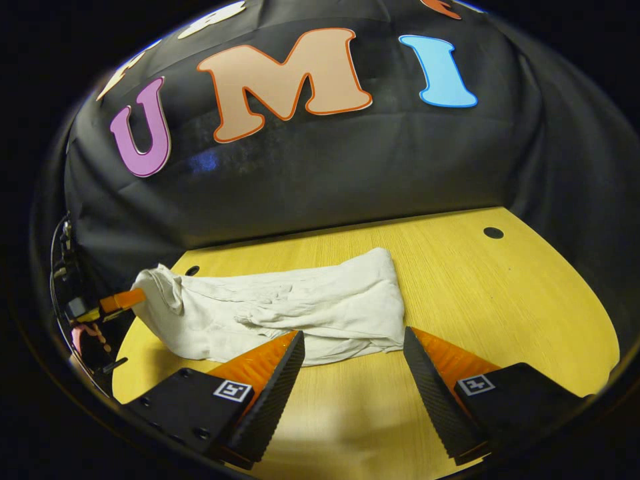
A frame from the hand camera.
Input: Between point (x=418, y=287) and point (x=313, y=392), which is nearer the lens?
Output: point (x=313, y=392)
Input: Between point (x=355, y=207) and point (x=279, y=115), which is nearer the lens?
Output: point (x=279, y=115)
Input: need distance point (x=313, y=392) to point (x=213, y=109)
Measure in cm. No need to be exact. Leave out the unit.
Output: 67
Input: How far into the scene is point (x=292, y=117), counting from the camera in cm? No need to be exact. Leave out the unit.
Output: 41
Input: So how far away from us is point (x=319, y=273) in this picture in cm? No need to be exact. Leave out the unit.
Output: 45
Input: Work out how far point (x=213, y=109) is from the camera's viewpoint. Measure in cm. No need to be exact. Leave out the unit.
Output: 38
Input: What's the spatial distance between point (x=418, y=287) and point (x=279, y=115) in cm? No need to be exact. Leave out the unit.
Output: 52
